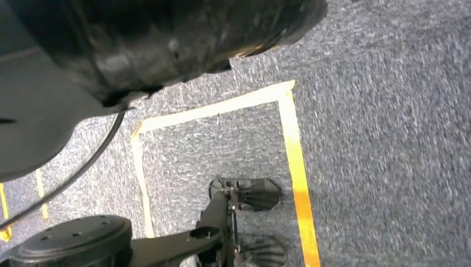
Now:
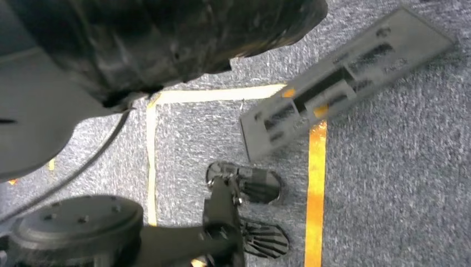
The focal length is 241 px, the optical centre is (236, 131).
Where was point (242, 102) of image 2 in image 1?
[218, 116]
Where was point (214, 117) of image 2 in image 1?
[195, 135]
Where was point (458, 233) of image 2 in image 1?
[431, 199]
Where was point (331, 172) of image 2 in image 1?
[310, 166]
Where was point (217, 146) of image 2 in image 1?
[202, 162]
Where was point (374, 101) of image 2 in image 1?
[334, 94]
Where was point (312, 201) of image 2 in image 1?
[299, 197]
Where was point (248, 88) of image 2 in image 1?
[221, 103]
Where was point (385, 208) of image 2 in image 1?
[364, 190]
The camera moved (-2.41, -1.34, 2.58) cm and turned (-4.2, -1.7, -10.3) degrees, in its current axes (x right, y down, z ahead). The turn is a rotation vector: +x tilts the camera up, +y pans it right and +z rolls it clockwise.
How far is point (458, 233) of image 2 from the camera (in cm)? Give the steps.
Match in image 1: (431, 199)
Lens distortion: small
Without the rotation = (431, 199) rotated by (4.2, 1.7, 10.3) degrees = (424, 216)
Shift in x = 424 − 458 = -34 px
Pixels from centre = 424 − 236 = 188 px
Depth = (focal length × move right − pixels from centre × move ahead) / shift = (241 × (-2.41) − 188 × 2.58) / (-34) = (-580.81 − 485.04) / (-34) = -1065.85 / (-34) = 31.3 cm
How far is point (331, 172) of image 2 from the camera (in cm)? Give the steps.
Match in image 1: (310, 166)
Lens distortion: small
Without the rotation = (310, 166) rotated by (4.2, 1.7, 10.3) degrees = (311, 162)
Shift in x = 311 − 331 = -20 px
Pixels from centre = 311 − 236 = 75 px
Depth = (focal length × move right − pixels from centre × move ahead) / shift = (241 × (-2.41) − 75 × 2.58) / (-20) = (-580.81 − 193.5) / (-20) = -774.31 / (-20) = 38.7 cm
